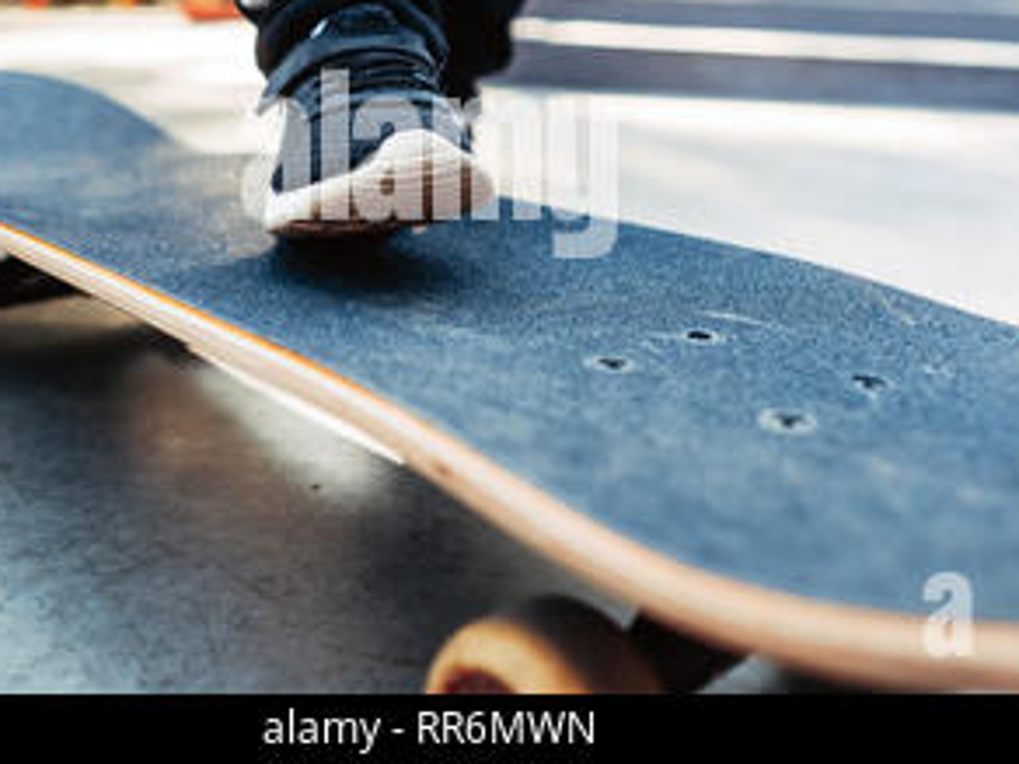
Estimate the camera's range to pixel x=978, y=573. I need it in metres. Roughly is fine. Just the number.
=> 0.35
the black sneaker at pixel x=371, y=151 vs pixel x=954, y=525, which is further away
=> black sneaker at pixel x=371, y=151
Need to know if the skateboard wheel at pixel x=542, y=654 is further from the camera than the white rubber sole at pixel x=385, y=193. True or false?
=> false
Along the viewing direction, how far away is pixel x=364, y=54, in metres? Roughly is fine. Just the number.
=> 0.59
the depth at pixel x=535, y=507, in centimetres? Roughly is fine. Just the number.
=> 38
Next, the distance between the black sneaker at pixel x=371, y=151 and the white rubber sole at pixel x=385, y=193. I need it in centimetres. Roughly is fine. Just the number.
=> 2
